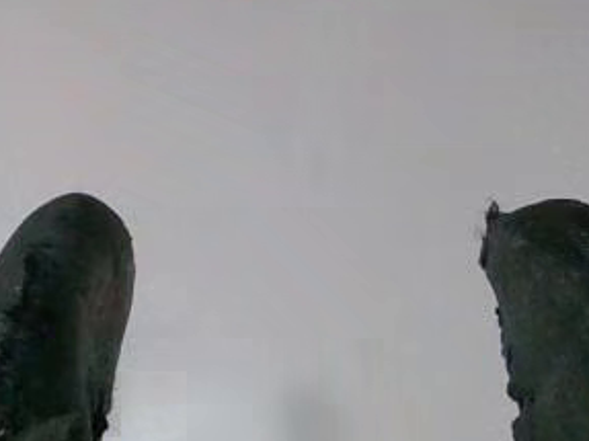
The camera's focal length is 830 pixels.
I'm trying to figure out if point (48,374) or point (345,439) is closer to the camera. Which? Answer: Point (48,374) is in front.
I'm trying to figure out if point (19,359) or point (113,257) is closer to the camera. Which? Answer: Point (19,359) is in front.
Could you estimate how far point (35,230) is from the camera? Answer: 87mm, roughly.
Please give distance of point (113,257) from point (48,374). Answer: About 25mm apart.
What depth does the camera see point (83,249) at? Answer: It's 85mm away.
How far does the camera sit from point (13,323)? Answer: 70mm or so.
